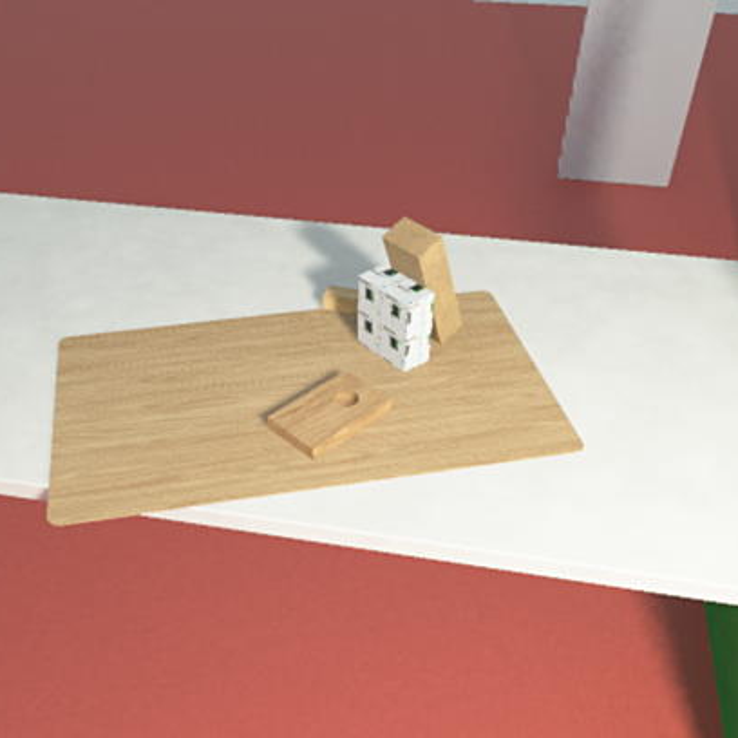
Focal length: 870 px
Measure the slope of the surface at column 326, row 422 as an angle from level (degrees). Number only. 0
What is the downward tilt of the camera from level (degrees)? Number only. 37
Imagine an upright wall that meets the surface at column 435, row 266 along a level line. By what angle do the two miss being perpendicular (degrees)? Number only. 90
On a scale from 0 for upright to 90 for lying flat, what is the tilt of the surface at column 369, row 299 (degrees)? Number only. 0
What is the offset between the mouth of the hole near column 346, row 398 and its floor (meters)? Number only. 0.012
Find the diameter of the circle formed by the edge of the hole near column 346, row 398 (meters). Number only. 0.032
